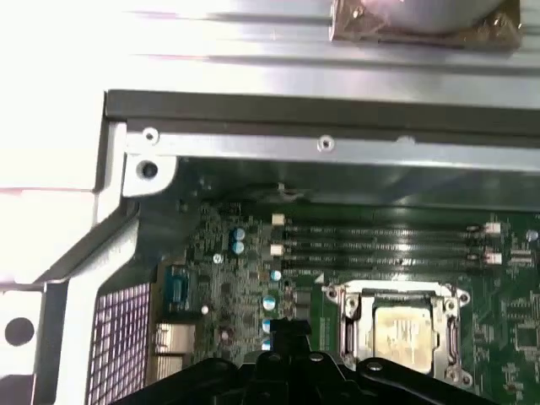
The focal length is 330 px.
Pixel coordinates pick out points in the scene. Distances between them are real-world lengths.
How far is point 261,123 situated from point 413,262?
7.49 inches

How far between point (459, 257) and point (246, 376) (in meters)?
0.20

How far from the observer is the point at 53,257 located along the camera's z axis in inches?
3.63

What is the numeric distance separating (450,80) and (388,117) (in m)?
0.23

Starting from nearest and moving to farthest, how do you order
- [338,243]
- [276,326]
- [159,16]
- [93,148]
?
1. [93,148]
2. [276,326]
3. [338,243]
4. [159,16]

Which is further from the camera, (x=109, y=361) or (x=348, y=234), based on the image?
(x=348, y=234)

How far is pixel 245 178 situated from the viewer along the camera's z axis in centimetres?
17.9

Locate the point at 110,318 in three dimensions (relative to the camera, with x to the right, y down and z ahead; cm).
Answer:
(-7.2, 5.1, 15.0)

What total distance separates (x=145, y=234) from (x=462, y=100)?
0.28 metres

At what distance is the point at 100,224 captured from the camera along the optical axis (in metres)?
0.10

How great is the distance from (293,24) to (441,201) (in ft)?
0.62

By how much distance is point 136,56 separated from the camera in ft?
0.89

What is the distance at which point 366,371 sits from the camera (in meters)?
0.11

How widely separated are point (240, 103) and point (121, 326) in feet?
0.42

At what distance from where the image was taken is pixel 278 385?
0.312 ft

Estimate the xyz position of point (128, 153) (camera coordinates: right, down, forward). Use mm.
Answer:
(-40, -15, 95)

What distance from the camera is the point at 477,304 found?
0.24 meters

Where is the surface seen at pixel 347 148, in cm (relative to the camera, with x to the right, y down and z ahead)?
(2.2, -1.7, 9.6)

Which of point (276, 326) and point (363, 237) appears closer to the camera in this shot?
point (276, 326)

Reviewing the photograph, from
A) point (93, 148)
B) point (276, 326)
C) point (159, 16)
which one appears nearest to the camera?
point (93, 148)

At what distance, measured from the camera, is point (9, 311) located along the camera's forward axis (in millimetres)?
99

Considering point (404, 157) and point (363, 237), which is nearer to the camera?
point (404, 157)

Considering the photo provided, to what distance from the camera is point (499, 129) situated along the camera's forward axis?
95 millimetres
